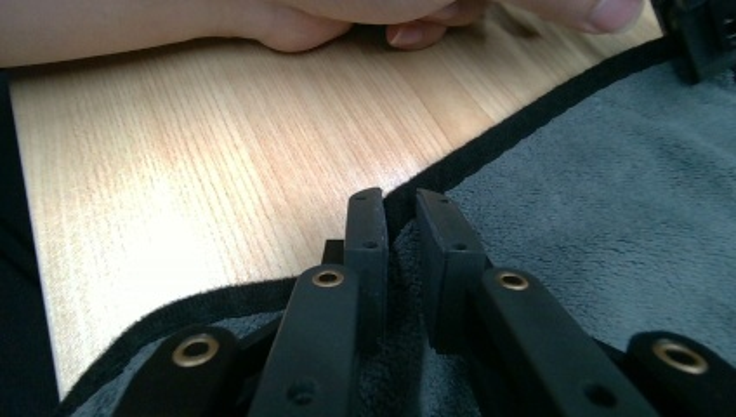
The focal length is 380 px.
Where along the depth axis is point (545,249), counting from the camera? 9.9 cm.
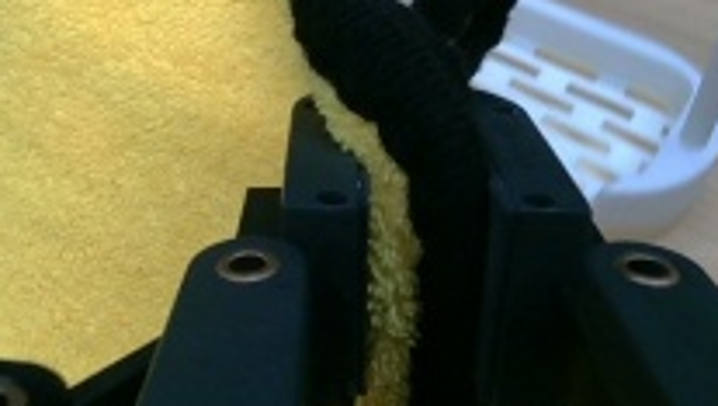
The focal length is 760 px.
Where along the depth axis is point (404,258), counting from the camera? 8.6 cm.
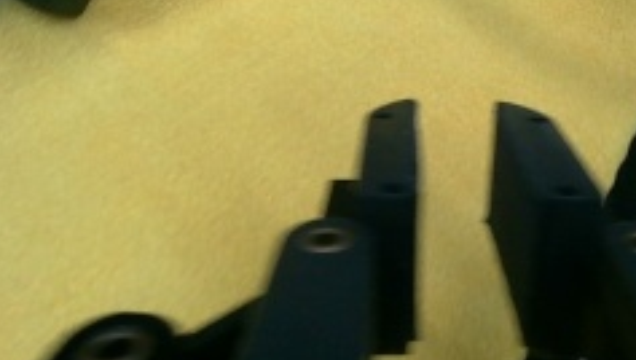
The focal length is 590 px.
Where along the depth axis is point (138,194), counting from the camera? 15.4 cm.
